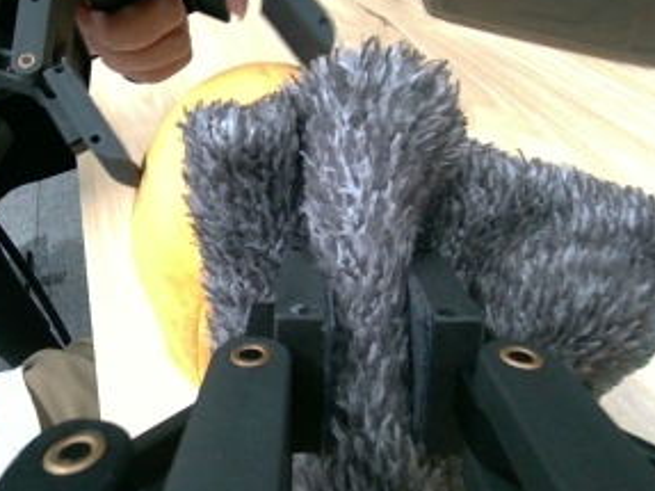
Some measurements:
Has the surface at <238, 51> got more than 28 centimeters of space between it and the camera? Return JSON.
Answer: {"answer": true}
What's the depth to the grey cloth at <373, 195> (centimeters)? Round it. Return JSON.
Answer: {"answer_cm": 8}
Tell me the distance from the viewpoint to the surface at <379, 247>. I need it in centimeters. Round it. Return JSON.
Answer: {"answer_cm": 8}
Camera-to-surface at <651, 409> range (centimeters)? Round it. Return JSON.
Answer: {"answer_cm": 17}
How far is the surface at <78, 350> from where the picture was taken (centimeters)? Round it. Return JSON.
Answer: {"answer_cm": 38}
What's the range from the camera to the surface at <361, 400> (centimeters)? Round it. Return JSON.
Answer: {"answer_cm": 8}
